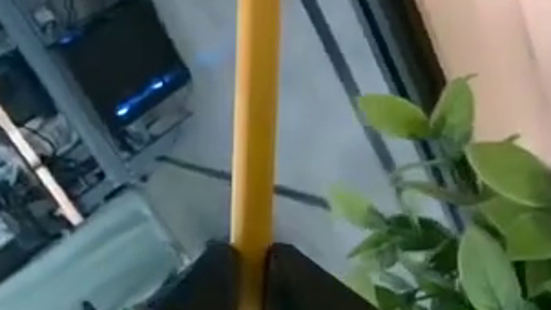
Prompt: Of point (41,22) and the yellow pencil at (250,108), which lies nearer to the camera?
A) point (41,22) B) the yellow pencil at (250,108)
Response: B

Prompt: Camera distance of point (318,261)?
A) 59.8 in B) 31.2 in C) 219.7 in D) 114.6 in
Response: D

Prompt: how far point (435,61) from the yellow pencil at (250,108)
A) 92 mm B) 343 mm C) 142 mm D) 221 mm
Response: D

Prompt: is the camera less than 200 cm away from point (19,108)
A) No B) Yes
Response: A

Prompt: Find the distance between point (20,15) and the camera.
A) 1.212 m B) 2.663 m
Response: B

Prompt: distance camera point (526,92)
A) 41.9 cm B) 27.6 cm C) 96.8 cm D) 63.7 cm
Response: B

